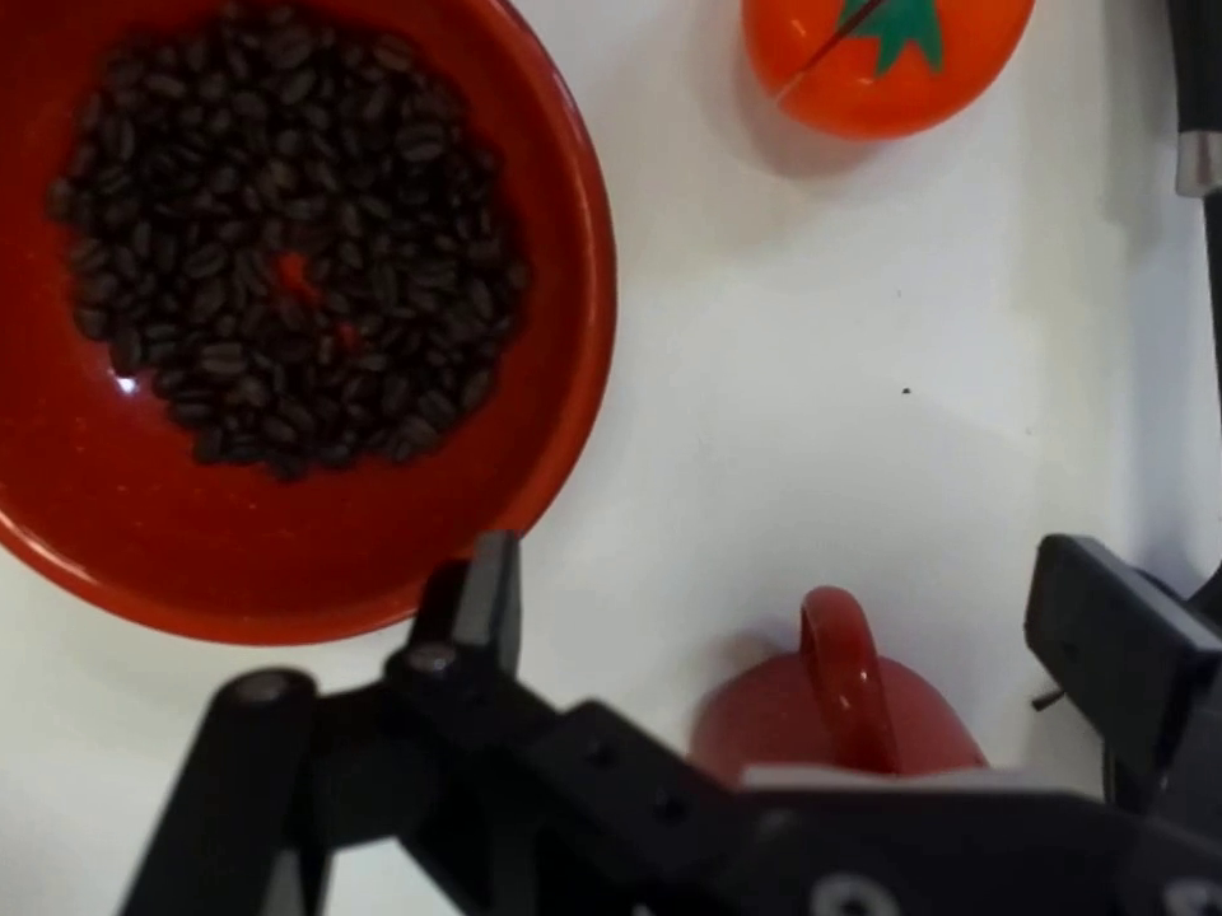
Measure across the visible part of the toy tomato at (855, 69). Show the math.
Real span ≈ 4.9 cm
Opposite edges: (754, 69), (1001, 69)
Span in the image = 1001 - 754 = 247 px
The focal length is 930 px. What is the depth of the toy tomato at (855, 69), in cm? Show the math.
Distance = focal length * real span / span in the image = 930 * 4.9 / 247 = 18.4 cm
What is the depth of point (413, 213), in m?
0.229
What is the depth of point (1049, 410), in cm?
24.4
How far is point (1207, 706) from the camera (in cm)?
10.4
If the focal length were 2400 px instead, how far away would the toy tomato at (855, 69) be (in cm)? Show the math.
Distance = focal length * real span / span in the image = 2400 * 4.9 / 247 = 47.6 cm
